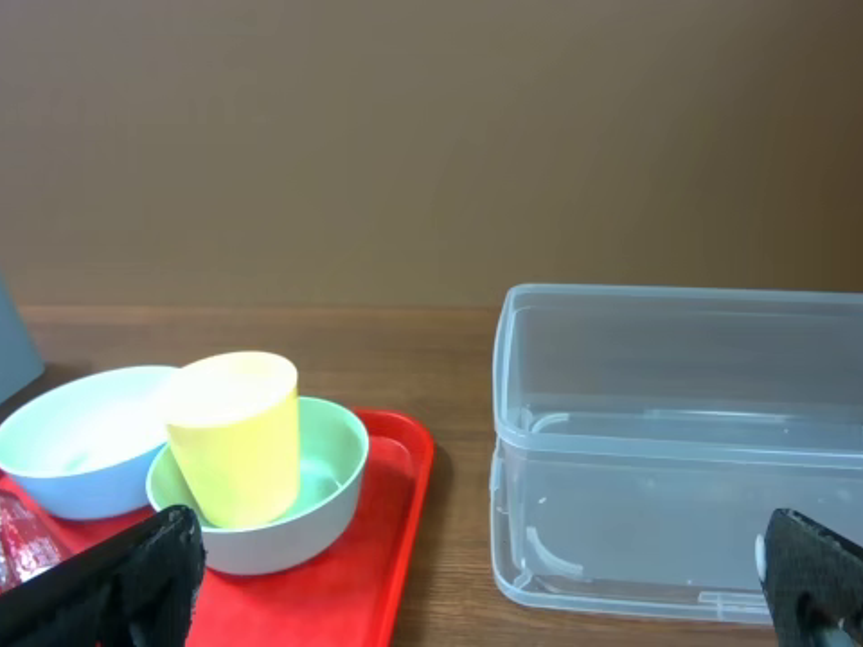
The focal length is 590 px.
How far is the red wrapper from the fingertips, broken down into sideways, up-down and forward-back?
=> left 23.4cm / down 15.4cm / forward 14.2cm
In which lateral direction, left or right, does the cup located at <229, 405> sit relative to the gripper?
=> left
Suppose you drive the end effector forward by 30cm. Would you still come up short of the cup located at <229, 405>? Answer yes or no.
=> no
